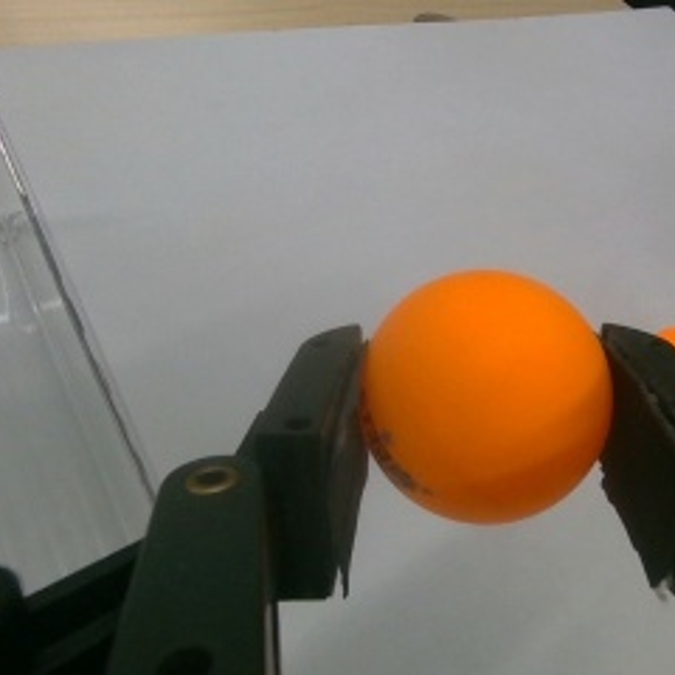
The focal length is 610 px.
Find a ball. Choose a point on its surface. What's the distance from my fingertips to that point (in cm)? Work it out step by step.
Where the fingertips would meet: pixel (474, 378), depth ≈ 11.4 cm
Ball: pixel (487, 397), depth ≈ 7.1 cm
Forward = object depth - fingertip depth = 7.1 - 11.4 = -4.3 cm
Right of the fingertips ≈ -0.2 cm
Down from the fingertips ≈ 0.0 cm
Straight-line distance = √(forward² + right² + down²) = √((-4.3)² + (-0.2)² + 0.0²) = 4.3 cm
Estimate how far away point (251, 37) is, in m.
0.343
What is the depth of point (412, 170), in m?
0.319
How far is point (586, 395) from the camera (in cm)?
7.6
